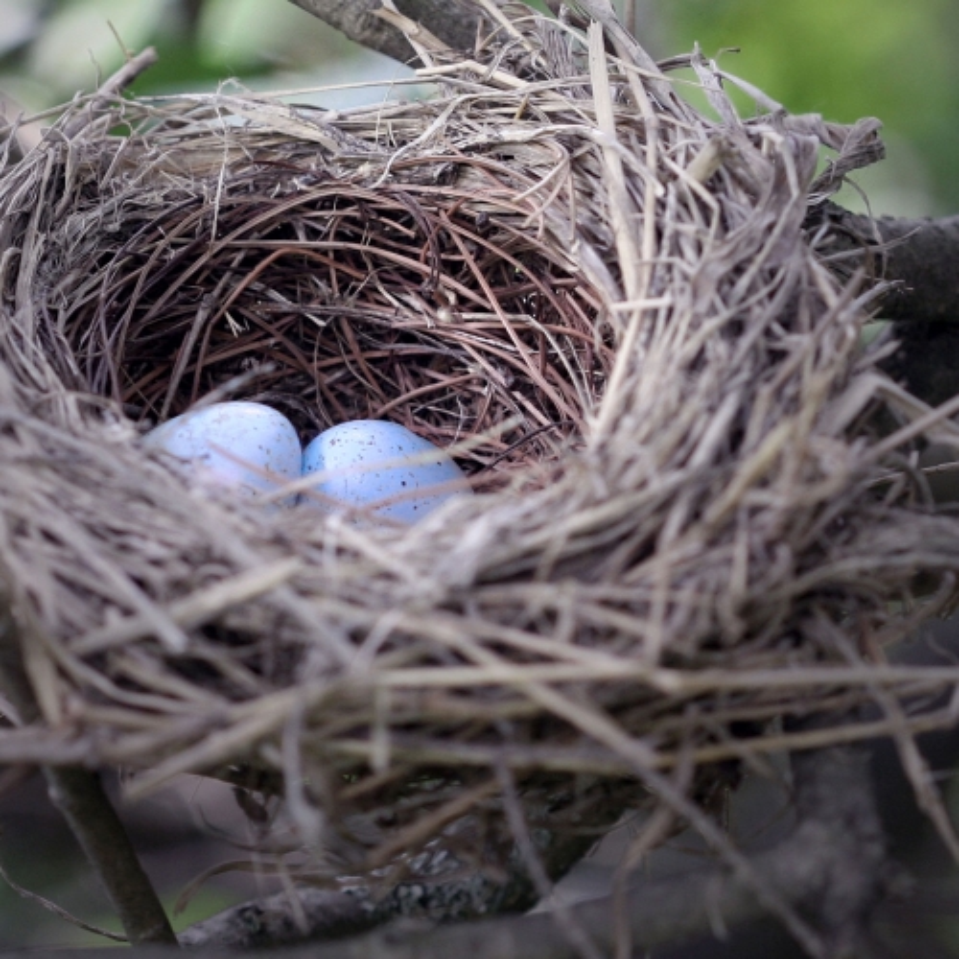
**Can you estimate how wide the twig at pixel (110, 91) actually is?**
Approximately 4 mm

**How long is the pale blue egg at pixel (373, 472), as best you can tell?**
Approximately 27 mm

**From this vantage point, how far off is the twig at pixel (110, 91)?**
Approximately 301 mm

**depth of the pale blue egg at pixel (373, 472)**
Approximately 267 mm

